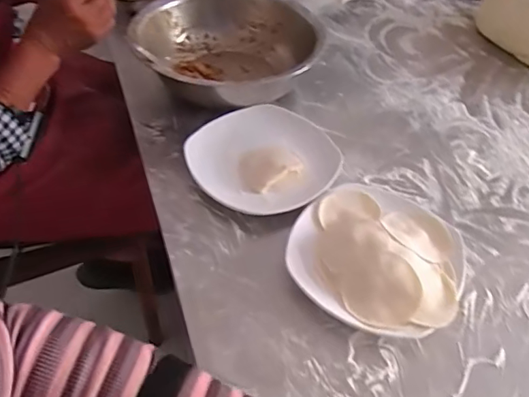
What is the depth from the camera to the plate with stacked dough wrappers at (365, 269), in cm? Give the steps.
Edges: (285, 261), (466, 261)
Actual span parallel to the image plane ≈ 19.4 cm
Span in the image = 466 - 285 = 181 px
Focal length ≈ 490 px
Distance = focal length × actual span / span in the image = 490 × 19.4 / 181 = 52.5 cm
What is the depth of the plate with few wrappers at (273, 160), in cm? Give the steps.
Edges: (184, 160), (342, 160)
Actual span parallel to the image plane ≈ 20.3 cm
Span in the image = 342 - 184 = 158 px
Distance = focal length × actual span / span in the image = 490 × 20.3 / 158 = 63.0 cm
